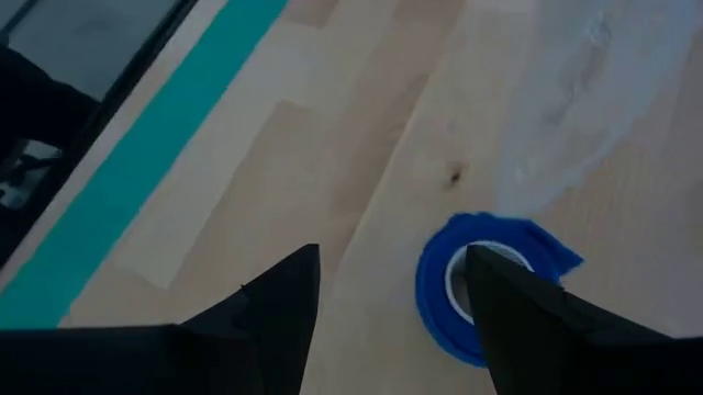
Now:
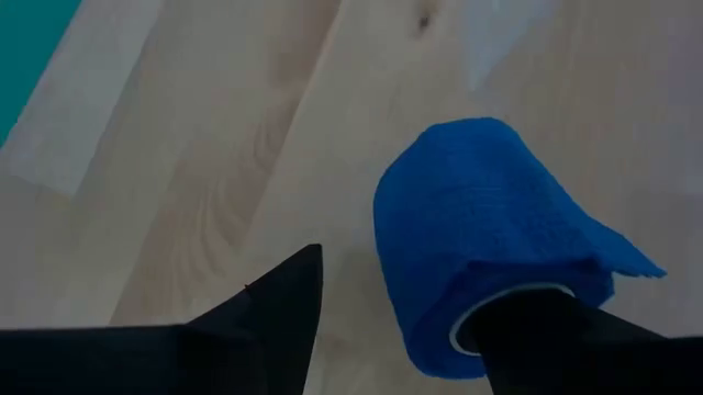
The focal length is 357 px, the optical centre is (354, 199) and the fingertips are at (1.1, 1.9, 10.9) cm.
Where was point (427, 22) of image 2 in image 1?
[458, 177]
